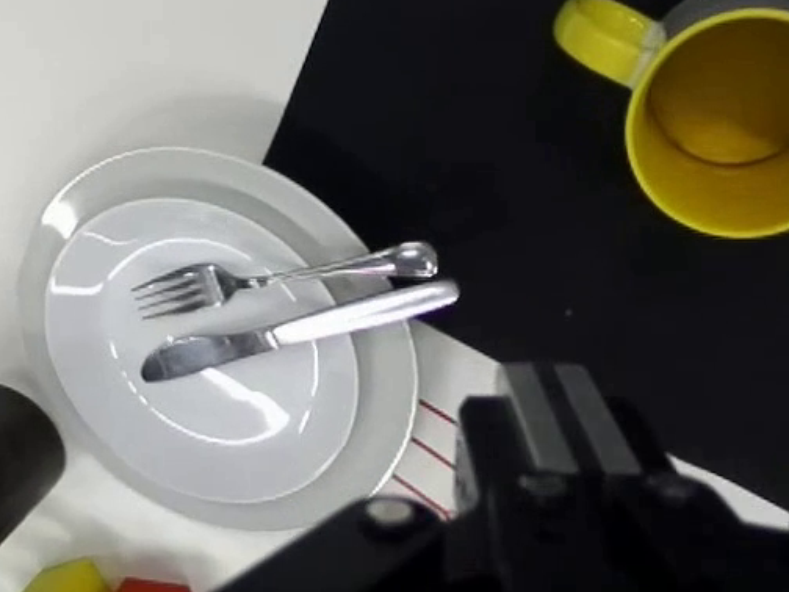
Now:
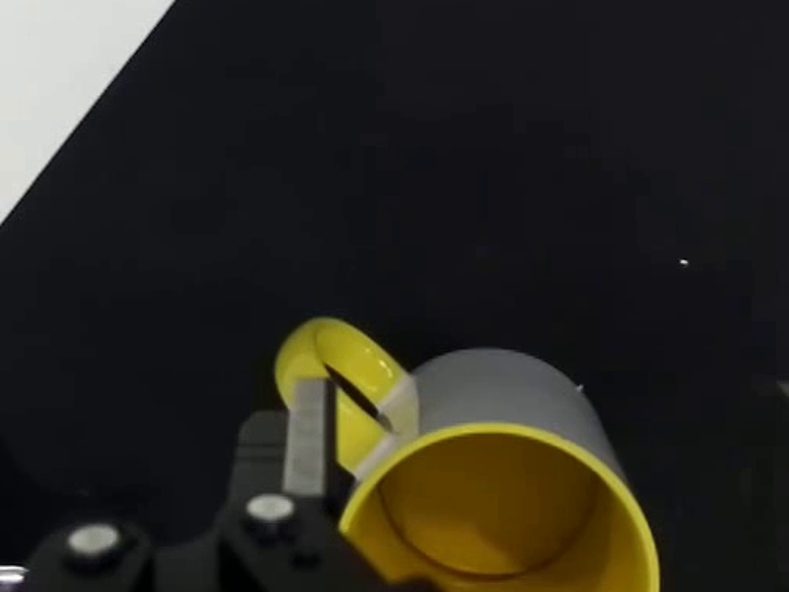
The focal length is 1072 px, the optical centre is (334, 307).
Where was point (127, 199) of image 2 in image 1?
out of view
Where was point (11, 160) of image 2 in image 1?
out of view
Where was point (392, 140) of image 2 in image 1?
out of view
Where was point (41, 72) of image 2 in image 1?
out of view
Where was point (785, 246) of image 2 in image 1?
out of view
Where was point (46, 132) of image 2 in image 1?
out of view
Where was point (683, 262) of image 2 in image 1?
out of view
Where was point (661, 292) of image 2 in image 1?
out of view
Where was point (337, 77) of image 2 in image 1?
out of view
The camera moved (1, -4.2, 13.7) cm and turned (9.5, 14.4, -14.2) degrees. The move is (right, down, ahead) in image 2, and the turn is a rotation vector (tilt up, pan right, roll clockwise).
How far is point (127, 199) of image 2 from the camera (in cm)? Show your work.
In image 1: out of view, so can't triangulate
Depth by eye ≈ 36.5 cm
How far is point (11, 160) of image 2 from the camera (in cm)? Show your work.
In image 1: out of view, so can't triangulate
Depth by eye ≈ 36.9 cm
